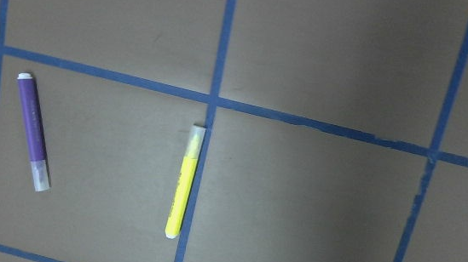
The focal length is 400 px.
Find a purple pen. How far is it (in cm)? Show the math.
Location: (26, 82)
Endpoints: (25, 73), (43, 190)
Apparent size = √((43 - 25)² + (190 - 73)²) = 118 px
Real size ≈ 13.1 cm
Depth = focal length · real size / apparent size = 400 · 13.1 / 118 = 44.4 cm
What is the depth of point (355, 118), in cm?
41.9
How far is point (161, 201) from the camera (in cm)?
45.3
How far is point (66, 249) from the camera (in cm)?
47.4
